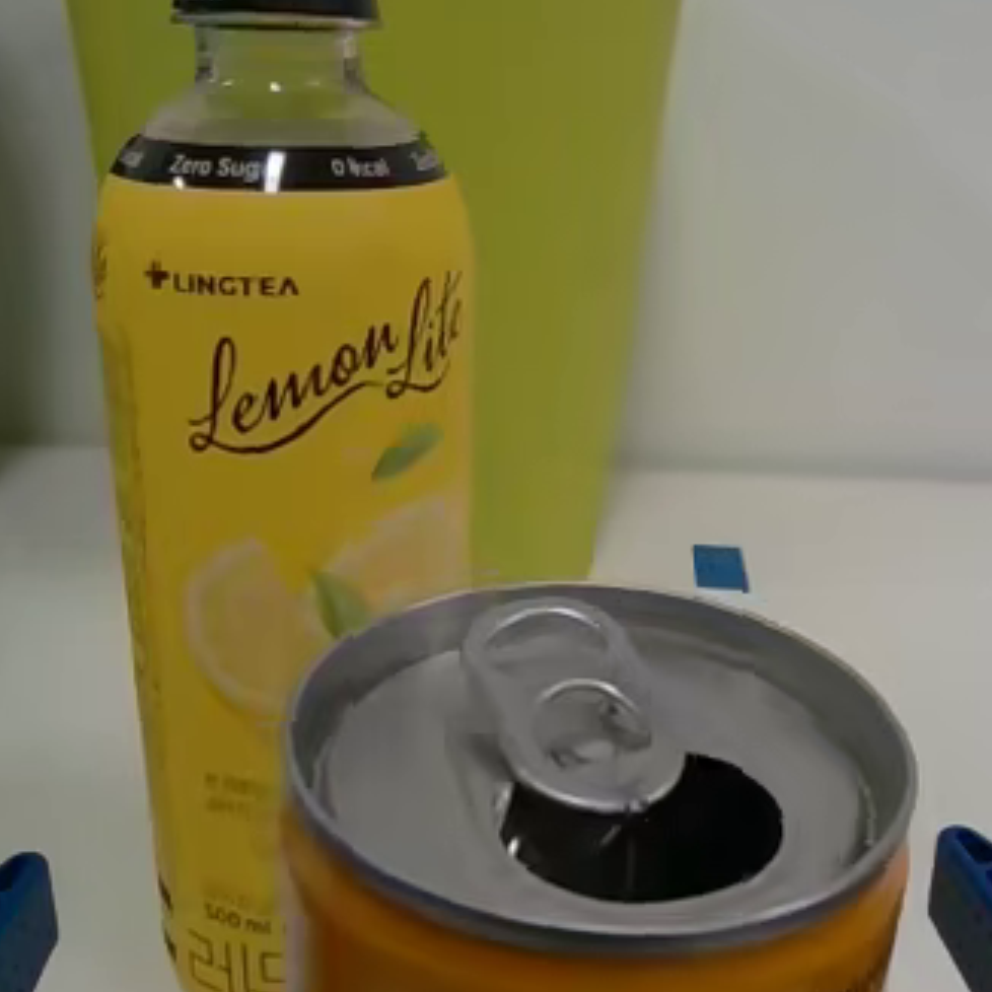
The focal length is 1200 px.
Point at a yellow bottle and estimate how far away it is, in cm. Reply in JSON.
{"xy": [287, 305], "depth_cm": 17.4}
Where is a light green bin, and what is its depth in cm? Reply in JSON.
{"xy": [537, 16], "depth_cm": 31.1}
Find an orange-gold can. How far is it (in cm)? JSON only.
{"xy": [588, 990], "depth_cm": 7.8}
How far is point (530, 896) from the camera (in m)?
0.081
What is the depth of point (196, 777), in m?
0.210
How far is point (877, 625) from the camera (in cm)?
40.5
